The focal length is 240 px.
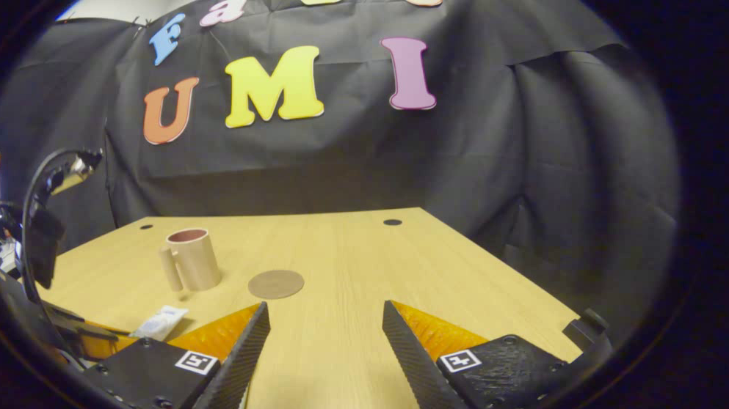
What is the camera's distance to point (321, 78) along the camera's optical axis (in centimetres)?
64.3

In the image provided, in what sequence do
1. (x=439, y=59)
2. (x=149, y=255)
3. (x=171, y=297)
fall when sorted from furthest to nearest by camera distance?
(x=439, y=59)
(x=149, y=255)
(x=171, y=297)

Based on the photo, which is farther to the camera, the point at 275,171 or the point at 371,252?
the point at 275,171

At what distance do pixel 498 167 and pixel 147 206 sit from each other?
1.404 meters

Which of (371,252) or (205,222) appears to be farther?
(205,222)

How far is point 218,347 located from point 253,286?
287mm

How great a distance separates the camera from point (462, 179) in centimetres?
71.2

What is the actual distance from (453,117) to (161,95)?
1155 mm

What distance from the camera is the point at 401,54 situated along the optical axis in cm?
62.0

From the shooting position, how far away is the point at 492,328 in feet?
0.728

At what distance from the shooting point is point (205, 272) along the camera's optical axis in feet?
0.979

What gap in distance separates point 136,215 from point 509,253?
5.105ft

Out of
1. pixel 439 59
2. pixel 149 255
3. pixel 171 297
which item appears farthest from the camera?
pixel 439 59

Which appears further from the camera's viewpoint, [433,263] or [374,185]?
[374,185]

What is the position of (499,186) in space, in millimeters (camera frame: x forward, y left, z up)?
(691, -453, 64)

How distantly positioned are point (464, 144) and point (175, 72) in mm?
1190

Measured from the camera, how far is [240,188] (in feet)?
2.348

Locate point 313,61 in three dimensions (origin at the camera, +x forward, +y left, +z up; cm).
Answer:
(63.0, 14.9, 53.8)

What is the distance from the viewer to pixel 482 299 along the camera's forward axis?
28.7cm

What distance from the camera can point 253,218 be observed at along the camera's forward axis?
2.404 ft

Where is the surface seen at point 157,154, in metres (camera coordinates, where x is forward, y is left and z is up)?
(0.655, 0.822, 0.232)

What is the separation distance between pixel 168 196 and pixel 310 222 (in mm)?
623

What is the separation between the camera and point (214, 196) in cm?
71.6
